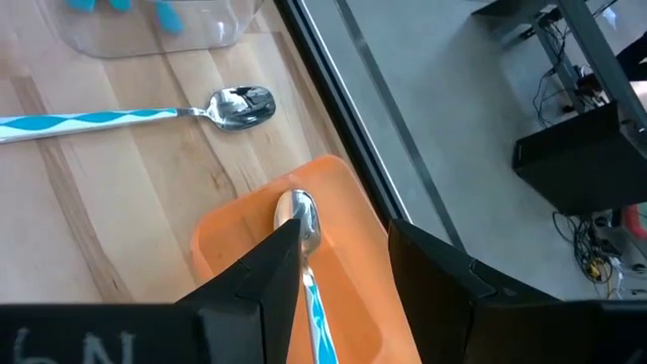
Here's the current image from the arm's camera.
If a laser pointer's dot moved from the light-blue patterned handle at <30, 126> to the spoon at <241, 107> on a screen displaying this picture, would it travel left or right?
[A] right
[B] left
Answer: A
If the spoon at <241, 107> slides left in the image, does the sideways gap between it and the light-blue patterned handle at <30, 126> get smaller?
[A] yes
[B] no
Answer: A
